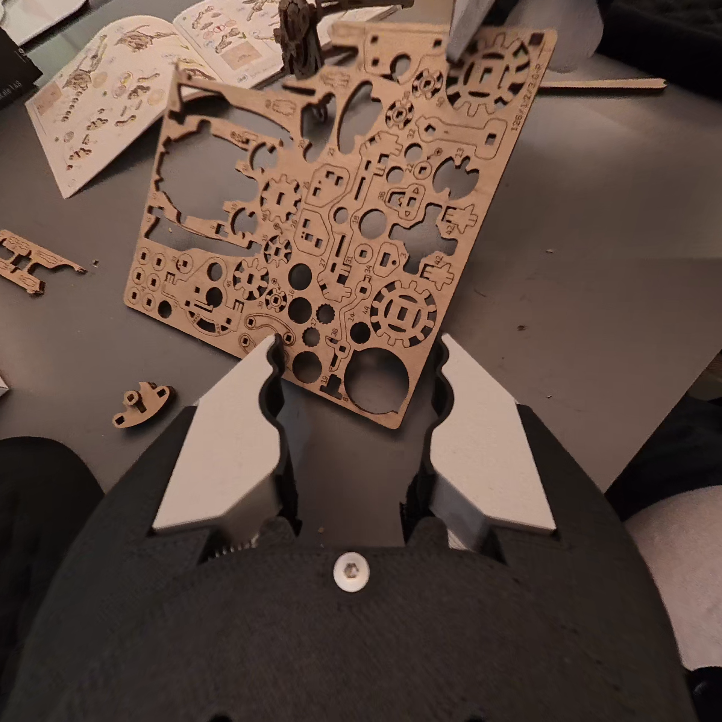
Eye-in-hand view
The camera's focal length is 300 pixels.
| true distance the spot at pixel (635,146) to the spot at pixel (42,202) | 0.400 meters. |
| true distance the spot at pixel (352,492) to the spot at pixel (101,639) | 0.100 meters. |
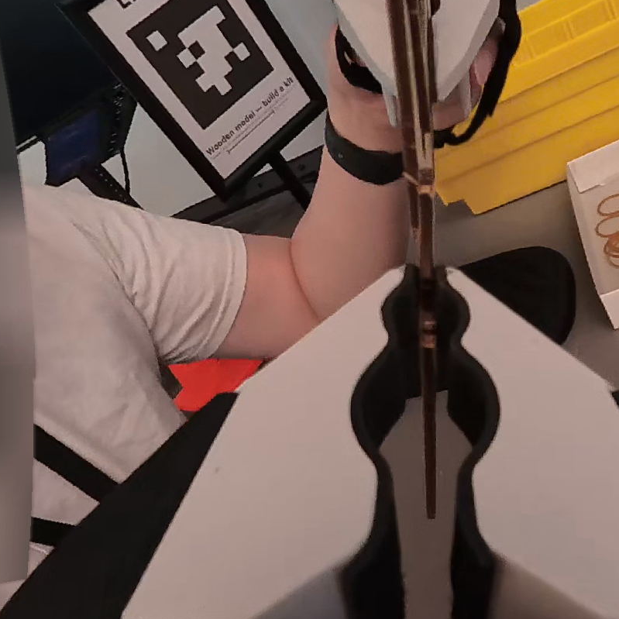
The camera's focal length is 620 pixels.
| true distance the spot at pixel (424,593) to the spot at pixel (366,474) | 0.308 meters. |
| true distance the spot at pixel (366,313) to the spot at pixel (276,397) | 0.027 meters. |
